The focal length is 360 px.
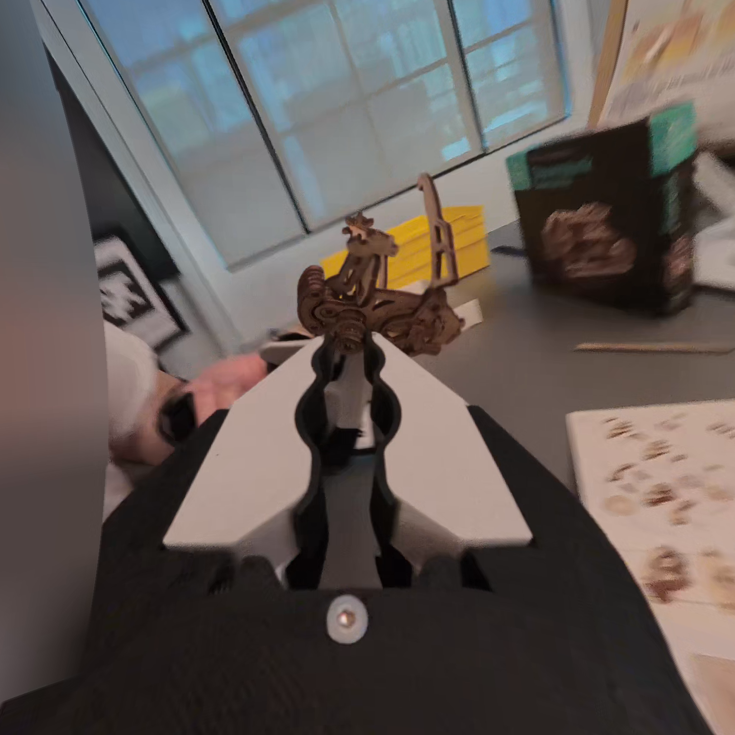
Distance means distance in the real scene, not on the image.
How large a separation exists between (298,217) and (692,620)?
3.039m

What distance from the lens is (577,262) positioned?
417 millimetres

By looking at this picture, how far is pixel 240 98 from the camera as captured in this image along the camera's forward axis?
2492 millimetres

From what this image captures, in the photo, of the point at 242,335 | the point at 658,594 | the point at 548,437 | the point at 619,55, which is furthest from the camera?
the point at 242,335

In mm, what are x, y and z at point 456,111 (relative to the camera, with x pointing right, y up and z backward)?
(670, 1950, -2792)

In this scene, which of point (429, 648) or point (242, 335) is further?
point (242, 335)

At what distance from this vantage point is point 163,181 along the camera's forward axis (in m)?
2.507

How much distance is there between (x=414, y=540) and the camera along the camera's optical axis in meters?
0.070

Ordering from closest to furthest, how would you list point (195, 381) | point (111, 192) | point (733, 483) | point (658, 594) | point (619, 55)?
point (658, 594) → point (733, 483) → point (195, 381) → point (619, 55) → point (111, 192)

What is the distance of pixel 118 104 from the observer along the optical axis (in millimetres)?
2309

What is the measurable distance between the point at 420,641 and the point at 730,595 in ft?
0.656

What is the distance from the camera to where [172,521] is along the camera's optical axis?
66 millimetres

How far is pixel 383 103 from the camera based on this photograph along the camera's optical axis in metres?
2.680

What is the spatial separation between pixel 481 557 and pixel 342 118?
3201mm

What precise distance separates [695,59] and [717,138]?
0.081 m

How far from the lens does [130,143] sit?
7.841 ft

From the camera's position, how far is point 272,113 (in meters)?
2.559

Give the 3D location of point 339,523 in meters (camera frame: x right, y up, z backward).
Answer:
(-0.022, -0.121, -0.283)

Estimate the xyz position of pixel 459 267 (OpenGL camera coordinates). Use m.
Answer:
(0.159, 0.175, -0.646)

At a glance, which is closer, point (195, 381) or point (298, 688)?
point (298, 688)

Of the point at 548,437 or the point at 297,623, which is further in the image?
the point at 548,437

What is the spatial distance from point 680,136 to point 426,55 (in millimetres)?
3132

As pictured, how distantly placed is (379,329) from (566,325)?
0.323 metres
